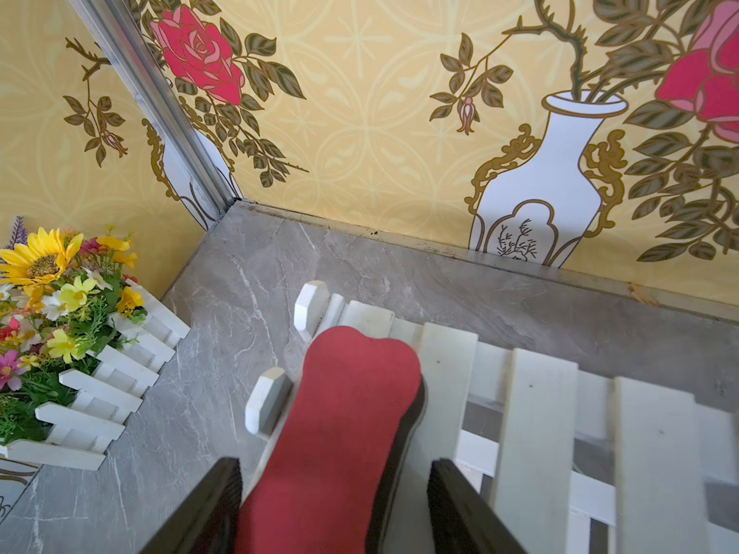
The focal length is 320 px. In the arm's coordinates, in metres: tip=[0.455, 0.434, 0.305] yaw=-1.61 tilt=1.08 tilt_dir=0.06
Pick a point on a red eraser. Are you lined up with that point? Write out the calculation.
Red eraser: at (346, 399)
Going straight down, the gripper lands at: (330, 476)
Gap right in the picture ≈ 0.006 m
Gap up in the picture ≈ 0.018 m
Picture right, in the arm's axes = (cos(yaw), sin(yaw)) = (cos(-1.61), sin(-1.61)) = (-0.039, -0.999)
Picture up, in the arm's axes = (-sin(yaw), cos(yaw)) = (0.999, -0.039)
Move = gap right × picture right + gap up × picture up = 0.006 × (-0.039, -0.999) + 0.018 × (0.999, -0.039) = (0.018, -0.007) m
New position = tip + move = (0.455, 0.434) + (0.018, -0.007) = (0.473, 0.427) m
Length of the move = √(0.018² + (-0.007)²) = 0.019 m
Lined up (within 0.02 m)? 0.019 < 0.02, so yes
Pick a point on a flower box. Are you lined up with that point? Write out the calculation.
Flower box: at (58, 349)
Going straight down, the gripper lands at: (330, 476)
Gap right in the picture ≈ -0.298 m
Gap up in the picture ≈ 0.125 m
Picture right, in the arm's axes = (cos(yaw), sin(yaw)) = (cos(-1.61), sin(-1.61)) = (-0.039, -0.999)
Picture up, in the arm's axes = (-sin(yaw), cos(yaw)) = (0.999, -0.039)
Move = gap right × picture right + gap up × picture up = -0.298 × (-0.039, -0.999) + 0.125 × (0.999, -0.039) = (0.136, 0.293) m
New position = tip + move = (0.455, 0.434) + (0.136, 0.293) = (0.591, 0.727) m
Length of the move = √(0.136² + 0.293²) = 0.323 m
Lined up (within 0.02 m)? 0.323 ≥ 0.02, so no
